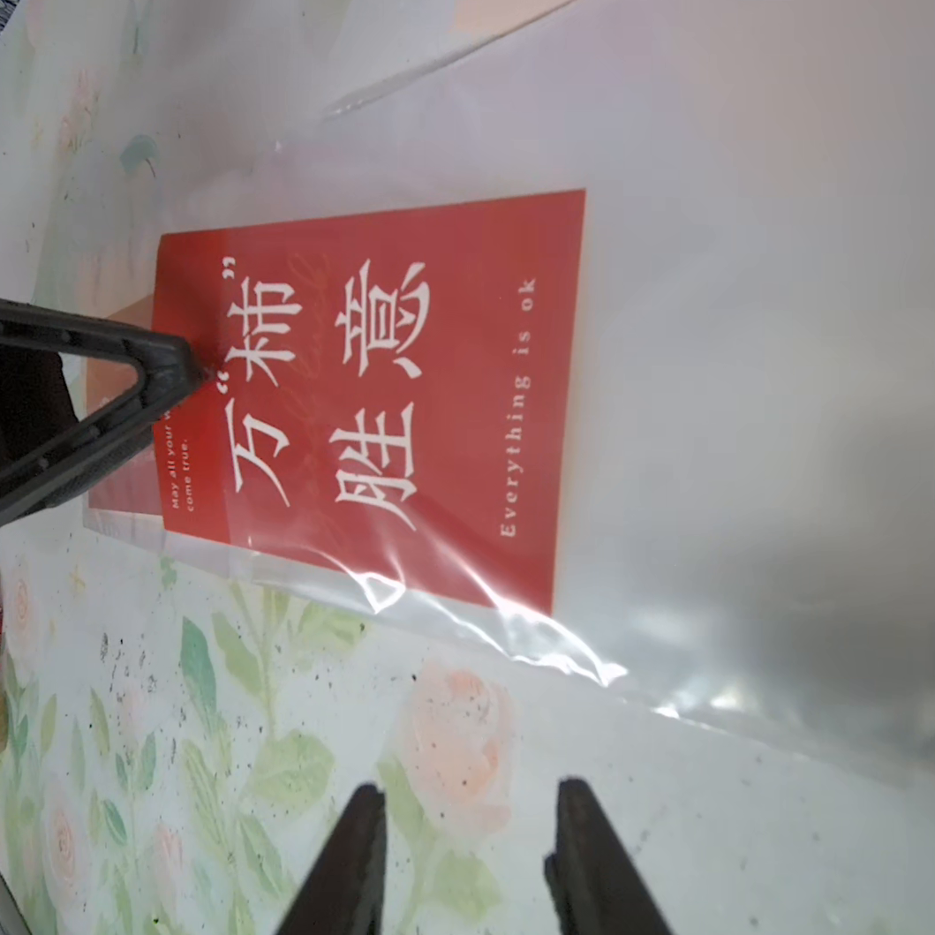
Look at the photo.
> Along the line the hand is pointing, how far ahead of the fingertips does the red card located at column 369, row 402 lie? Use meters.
0.102 metres
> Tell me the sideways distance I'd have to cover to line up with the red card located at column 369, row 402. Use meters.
left by 0.030 metres
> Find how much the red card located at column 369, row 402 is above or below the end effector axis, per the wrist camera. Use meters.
up by 0.026 metres
